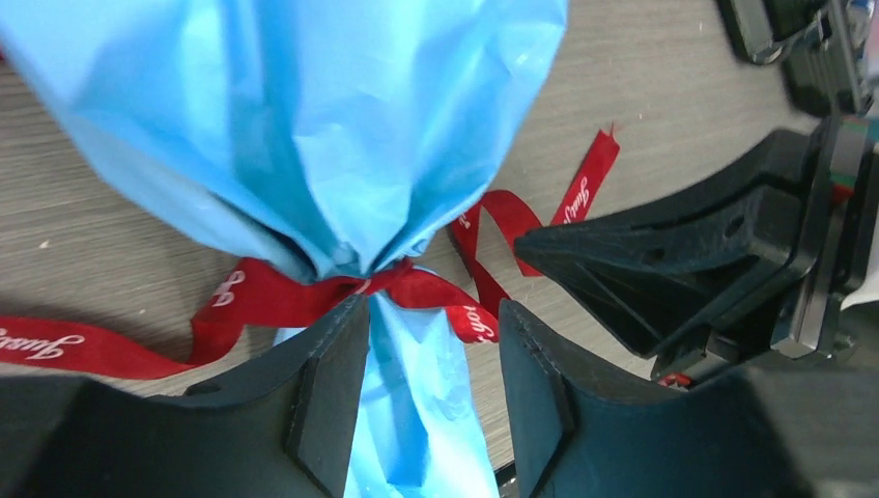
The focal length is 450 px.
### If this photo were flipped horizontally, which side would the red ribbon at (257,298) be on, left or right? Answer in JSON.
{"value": "right"}

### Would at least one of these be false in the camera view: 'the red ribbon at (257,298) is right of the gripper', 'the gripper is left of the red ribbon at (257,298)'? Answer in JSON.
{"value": "yes"}

